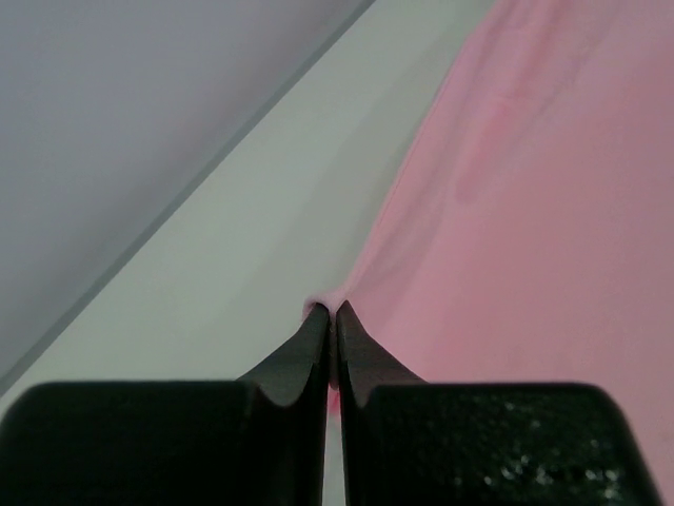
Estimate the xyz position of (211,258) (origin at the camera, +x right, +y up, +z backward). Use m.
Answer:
(-0.103, 0.001, -0.332)

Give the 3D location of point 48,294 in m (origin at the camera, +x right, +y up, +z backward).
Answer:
(-0.261, -0.031, -0.368)

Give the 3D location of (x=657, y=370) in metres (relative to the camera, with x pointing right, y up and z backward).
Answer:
(0.157, -0.055, -0.202)

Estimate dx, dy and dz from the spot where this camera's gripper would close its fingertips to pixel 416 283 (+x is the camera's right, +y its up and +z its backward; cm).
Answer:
(5.0, 0.3, -10.9)

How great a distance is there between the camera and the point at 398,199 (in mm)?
294

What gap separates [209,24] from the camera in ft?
1.143

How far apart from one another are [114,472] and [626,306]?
0.255m

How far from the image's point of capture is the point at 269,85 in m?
0.413

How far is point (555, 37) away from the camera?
0.312 m

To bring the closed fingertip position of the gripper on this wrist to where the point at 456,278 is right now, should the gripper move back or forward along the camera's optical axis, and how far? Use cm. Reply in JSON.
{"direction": "forward", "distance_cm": 10.7}

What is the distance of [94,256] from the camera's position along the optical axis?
14.95 inches

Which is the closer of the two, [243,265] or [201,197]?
[243,265]

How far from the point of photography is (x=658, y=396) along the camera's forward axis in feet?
0.644

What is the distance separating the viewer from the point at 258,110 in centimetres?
39.7

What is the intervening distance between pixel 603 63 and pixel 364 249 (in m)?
0.215

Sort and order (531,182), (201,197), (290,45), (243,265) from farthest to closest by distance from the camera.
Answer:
1. (290,45)
2. (201,197)
3. (243,265)
4. (531,182)

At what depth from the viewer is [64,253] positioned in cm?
35.9

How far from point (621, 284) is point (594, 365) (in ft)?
0.159

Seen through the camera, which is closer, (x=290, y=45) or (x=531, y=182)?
(x=531, y=182)

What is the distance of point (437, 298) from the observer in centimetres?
25.4

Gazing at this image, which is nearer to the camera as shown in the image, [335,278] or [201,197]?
[335,278]

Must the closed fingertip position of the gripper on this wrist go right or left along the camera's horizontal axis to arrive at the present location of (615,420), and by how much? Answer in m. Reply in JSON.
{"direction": "right", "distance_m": 0.023}

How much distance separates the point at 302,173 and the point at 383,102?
0.089m

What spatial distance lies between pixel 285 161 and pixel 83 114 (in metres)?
0.159

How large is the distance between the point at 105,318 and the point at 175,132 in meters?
0.175

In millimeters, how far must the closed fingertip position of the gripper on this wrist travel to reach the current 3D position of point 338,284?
134

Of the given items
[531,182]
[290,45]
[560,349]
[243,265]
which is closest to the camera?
[560,349]
